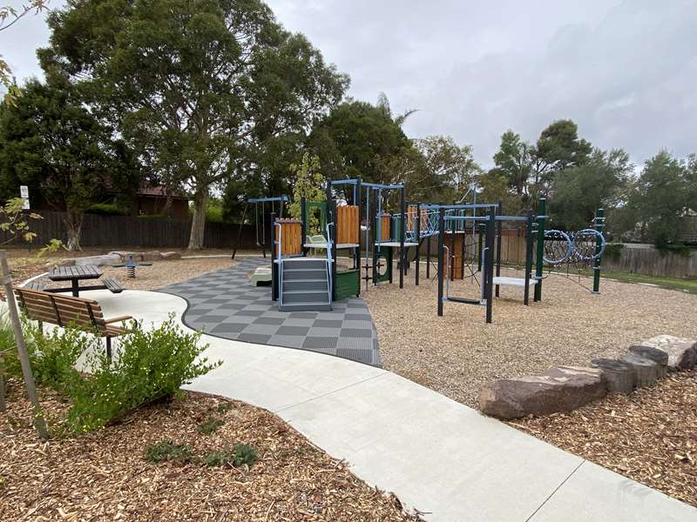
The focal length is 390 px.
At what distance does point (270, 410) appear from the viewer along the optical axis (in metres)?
2.97

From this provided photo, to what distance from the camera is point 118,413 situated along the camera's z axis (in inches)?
101

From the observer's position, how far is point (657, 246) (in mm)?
19766

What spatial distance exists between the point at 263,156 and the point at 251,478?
57.4 ft

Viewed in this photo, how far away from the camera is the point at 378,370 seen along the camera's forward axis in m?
3.89

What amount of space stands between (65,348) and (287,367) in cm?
185

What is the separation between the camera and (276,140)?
1838 cm

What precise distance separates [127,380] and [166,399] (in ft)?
1.62

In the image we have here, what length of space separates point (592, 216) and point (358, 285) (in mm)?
22155

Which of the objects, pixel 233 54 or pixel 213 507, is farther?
pixel 233 54

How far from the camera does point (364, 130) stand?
22.7 m

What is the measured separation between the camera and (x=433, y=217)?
475 inches

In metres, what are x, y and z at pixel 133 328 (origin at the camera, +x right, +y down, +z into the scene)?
(-1.63, 0.51, 2.96)

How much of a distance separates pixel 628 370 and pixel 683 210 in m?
22.0

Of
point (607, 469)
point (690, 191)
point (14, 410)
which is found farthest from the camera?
point (690, 191)

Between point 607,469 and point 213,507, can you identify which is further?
point 607,469

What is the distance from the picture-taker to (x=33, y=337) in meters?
3.40

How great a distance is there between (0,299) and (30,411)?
4.62ft

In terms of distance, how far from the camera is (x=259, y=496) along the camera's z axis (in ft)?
6.48

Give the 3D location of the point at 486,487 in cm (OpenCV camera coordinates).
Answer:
(75, 123, 212)

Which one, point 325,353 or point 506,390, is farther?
point 325,353

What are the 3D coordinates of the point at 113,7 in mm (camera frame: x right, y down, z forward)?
(-10029, -10847, 16688)

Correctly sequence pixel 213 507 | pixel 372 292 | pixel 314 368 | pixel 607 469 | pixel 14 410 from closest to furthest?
1. pixel 213 507
2. pixel 607 469
3. pixel 14 410
4. pixel 314 368
5. pixel 372 292
